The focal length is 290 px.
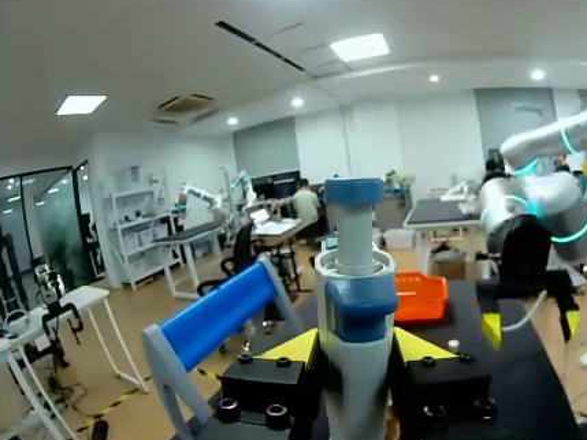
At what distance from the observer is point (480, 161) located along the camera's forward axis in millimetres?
4445

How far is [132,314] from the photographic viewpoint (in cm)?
299.8

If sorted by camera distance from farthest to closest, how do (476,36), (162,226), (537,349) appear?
(162,226)
(476,36)
(537,349)

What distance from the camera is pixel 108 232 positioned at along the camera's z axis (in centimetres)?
409.3

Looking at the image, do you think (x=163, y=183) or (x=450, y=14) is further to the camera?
(x=163, y=183)

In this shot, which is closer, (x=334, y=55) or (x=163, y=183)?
(x=334, y=55)

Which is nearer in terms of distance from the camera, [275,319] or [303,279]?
[275,319]

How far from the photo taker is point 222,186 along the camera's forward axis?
631.8 cm

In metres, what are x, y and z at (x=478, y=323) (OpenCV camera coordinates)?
(0.448, 0.263, 0.584)

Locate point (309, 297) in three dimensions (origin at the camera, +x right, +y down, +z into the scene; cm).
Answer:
(5.2, 26.7, 98.1)

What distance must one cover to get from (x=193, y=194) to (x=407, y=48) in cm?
302.3

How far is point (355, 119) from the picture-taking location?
17.268ft

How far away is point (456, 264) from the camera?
222.7 cm

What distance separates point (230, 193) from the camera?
3.424 m

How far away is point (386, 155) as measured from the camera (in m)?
5.134

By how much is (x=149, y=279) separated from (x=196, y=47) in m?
3.567

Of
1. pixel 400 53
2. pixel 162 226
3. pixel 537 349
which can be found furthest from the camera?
pixel 162 226

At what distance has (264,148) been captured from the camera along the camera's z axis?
616.9cm

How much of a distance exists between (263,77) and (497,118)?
419.5cm

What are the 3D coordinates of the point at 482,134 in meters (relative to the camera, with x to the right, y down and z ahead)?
(3.398, -1.630, 4.364)

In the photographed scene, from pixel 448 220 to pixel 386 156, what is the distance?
3623mm

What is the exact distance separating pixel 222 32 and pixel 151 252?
142.03 inches

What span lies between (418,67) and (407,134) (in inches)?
67.66
